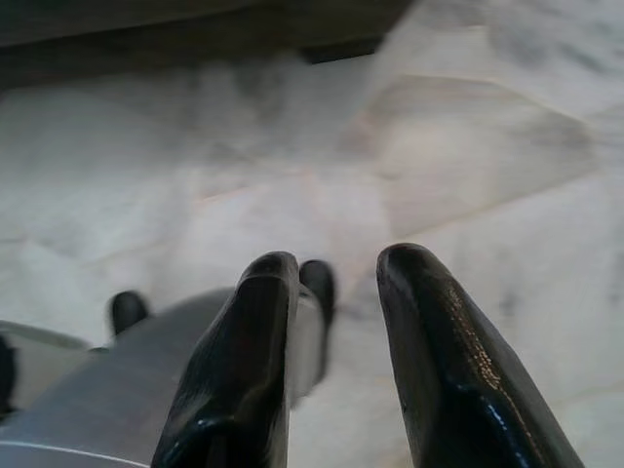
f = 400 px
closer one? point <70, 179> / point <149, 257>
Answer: Going with point <149, 257>.
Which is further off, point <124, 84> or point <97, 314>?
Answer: Point <124, 84> is further away.
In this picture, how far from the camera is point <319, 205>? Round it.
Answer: The camera is 25 inches from point <319, 205>.
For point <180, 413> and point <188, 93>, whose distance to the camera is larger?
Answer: Point <188, 93> sits farther back.
